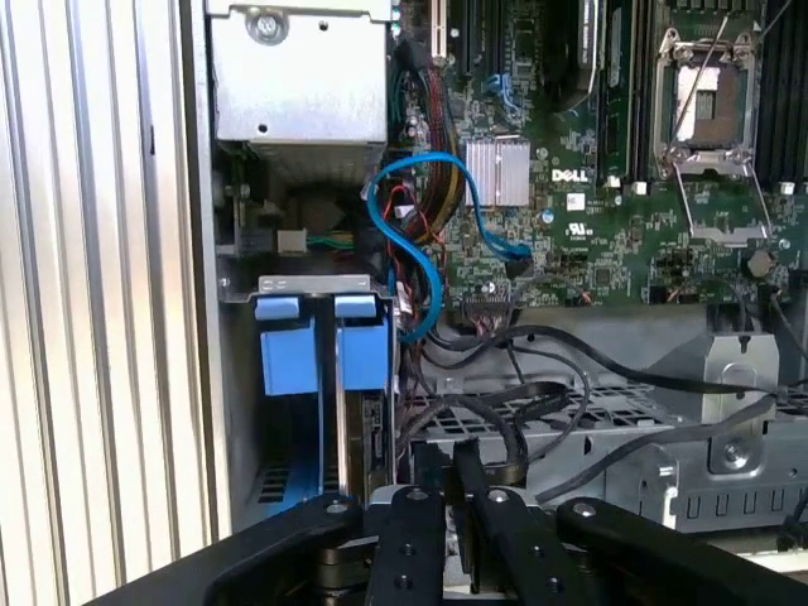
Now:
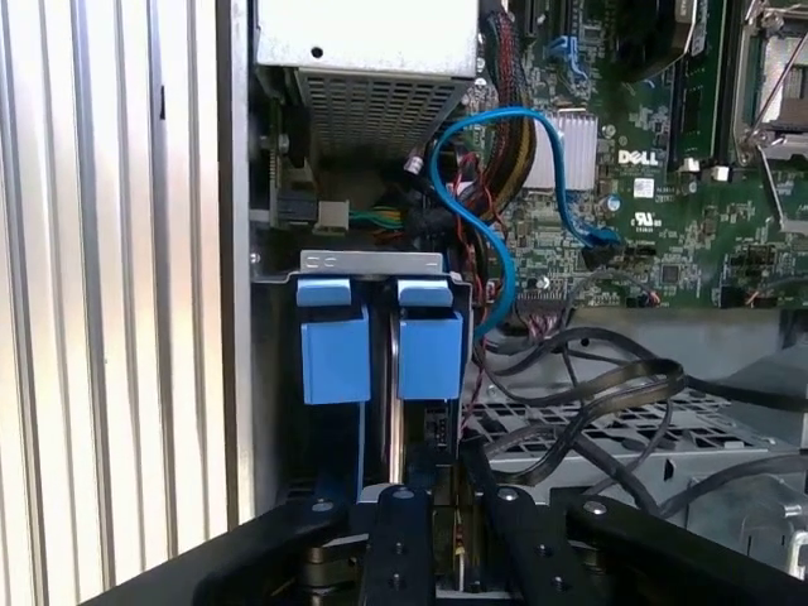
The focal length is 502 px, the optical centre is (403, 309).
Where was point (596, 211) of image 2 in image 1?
[534, 223]
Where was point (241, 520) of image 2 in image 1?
[218, 485]
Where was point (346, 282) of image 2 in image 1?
[295, 299]
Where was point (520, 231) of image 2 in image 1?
[467, 243]
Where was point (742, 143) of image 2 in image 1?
[662, 160]
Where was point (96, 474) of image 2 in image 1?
[105, 464]
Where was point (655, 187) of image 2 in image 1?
[586, 200]
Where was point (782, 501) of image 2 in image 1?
[660, 464]
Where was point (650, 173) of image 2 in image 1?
[581, 189]
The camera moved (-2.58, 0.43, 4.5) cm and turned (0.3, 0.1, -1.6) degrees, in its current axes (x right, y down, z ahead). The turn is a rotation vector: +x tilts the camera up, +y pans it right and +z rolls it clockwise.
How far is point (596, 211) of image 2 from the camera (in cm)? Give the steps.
In image 1: (534, 223)
Lens distortion: small
With the camera's turn undone = (534, 223) rotated by (-0.3, -0.1, 1.6) degrees = (535, 229)
Parallax in x = 535 - 596 = -61 px
Pixels from centre = 535 - 403 = 132 px
Depth = (focal length * move right - pixels from centre * move ahead) / parallax = (502 * (-2.58) - 132 * 4.5) / (-61) = (-1295.16 - 594) / (-61) = -1889.16 / (-61) = 31.0 cm
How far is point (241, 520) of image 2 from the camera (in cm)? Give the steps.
In image 1: (218, 485)
Lens distortion: small
With the camera's turn undone = (218, 485) rotated by (-0.3, -0.1, 1.6) degrees = (212, 483)
Parallax in y = 483 - 520 = -37 px
Pixels from centre = 483 - 309 = 174 px
Depth = (focal length * move down - pixels from centre * move ahead) / parallax = (502 * 0.43 - 174 * 4.5) / (-37) = (215.86 - 783) / (-37) = -567.14 / (-37) = 15.3 cm
